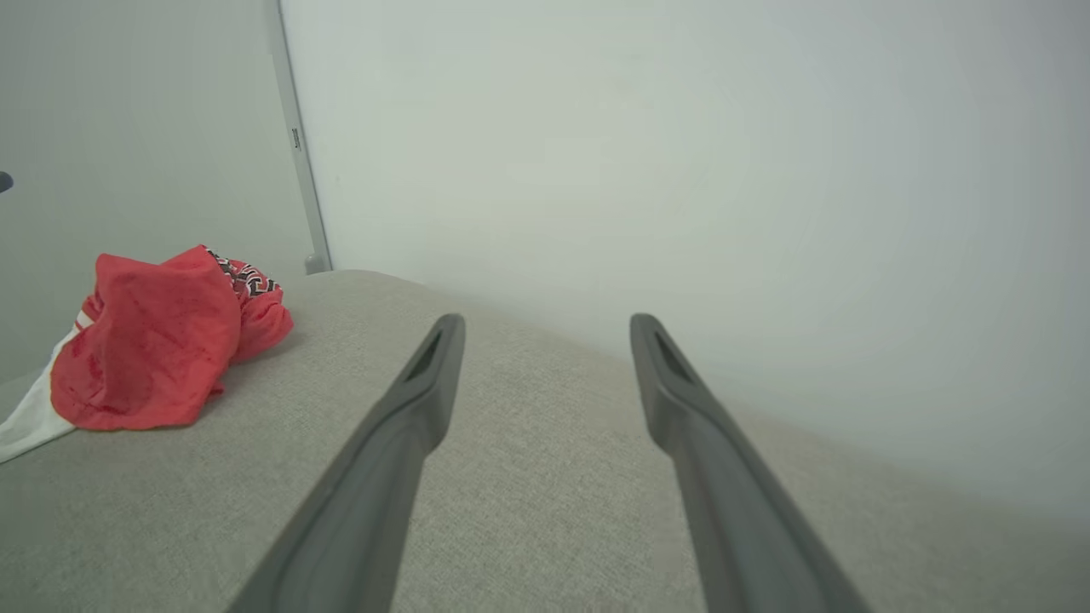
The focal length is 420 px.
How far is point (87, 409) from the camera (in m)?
0.294
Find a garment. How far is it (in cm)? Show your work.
Location: (154, 340)
Endpoints: (119, 256), (154, 427)
Apparent size = √((154 - 119)² + (427 - 256)²) = 175 px
Real size ≈ 13.4 cm
Depth = focal length × real size / apparent size = 420 × 13.4 / 175 = 32.2 cm
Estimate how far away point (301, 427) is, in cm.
29.9
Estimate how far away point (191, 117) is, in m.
0.705
